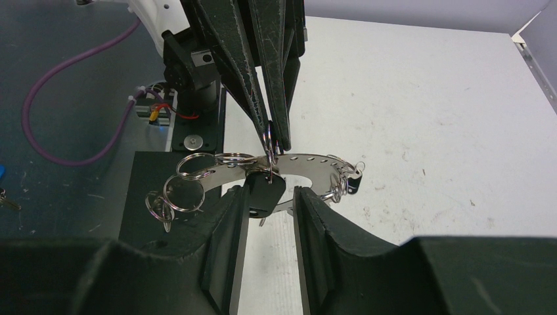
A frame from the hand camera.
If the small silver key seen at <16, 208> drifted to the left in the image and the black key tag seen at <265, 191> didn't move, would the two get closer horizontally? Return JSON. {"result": "no"}
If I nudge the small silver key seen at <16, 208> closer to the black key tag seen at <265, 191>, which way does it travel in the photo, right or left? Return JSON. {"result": "right"}
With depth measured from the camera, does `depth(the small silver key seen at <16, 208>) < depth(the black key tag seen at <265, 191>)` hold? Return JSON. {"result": "no"}
